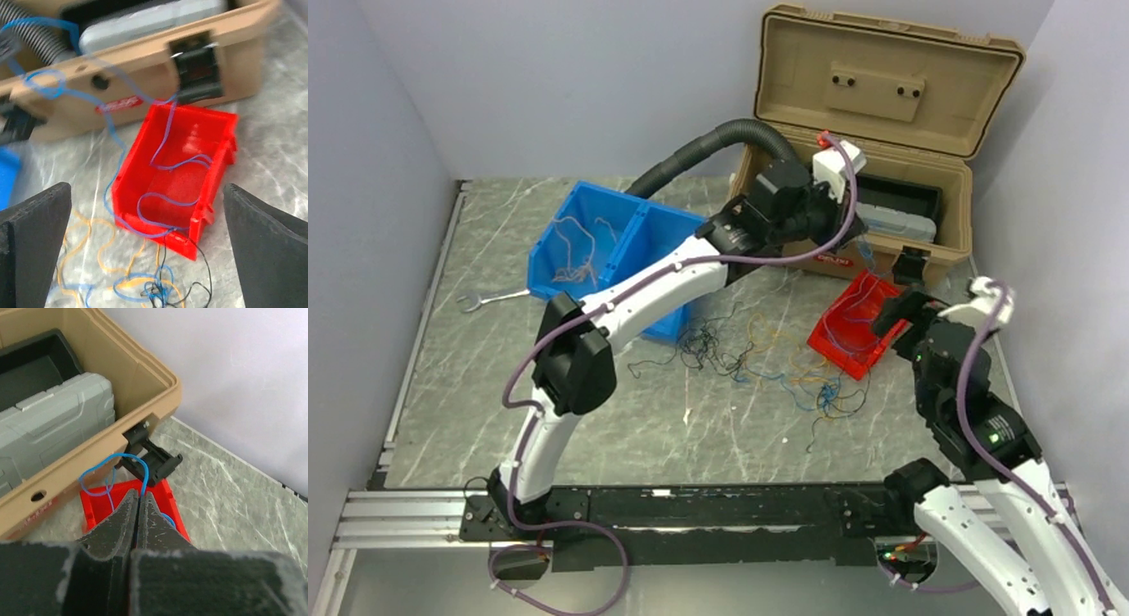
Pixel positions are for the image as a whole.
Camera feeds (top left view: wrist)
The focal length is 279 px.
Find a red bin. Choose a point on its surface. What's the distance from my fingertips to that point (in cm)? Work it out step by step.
Where the fingertips would meet: at (144, 187), depth: about 14.9 cm
Red bin: at (200, 128), depth: about 38.9 cm
Ahead = object depth - fingertip depth = 38.9 - 14.9 = 24.0 cm
Right of the fingertips: about 6.7 cm
Down from the fingertips: about -5.2 cm
Total distance = sqrt(ahead^2 + right^2 + down^2) = sqrt(24.0^2 + 6.7^2 + (-5.2)^2) = 25.5 cm
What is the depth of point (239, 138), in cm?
41.1
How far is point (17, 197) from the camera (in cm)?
50.5
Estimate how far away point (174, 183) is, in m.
0.411
